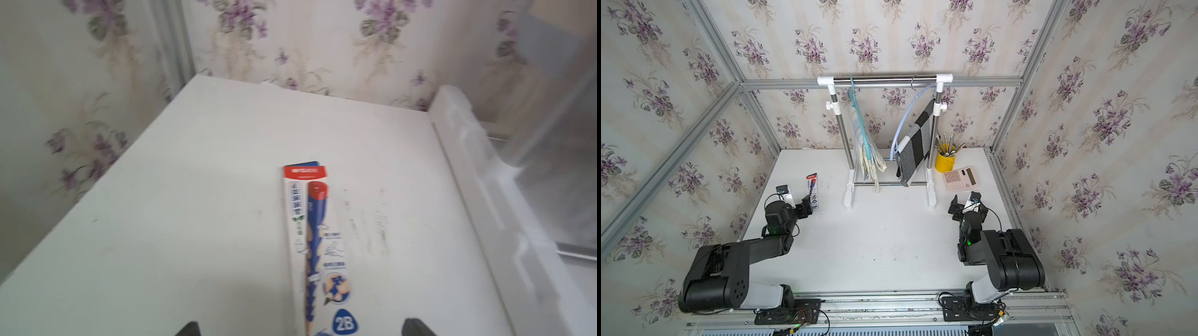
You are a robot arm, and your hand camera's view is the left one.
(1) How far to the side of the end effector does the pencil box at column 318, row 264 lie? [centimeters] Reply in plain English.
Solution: 1.1 centimetres right to line up with the pencil box at column 318, row 264.
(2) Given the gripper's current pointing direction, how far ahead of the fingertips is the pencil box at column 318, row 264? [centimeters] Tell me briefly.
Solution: The pencil box at column 318, row 264: 8.8 centimetres.
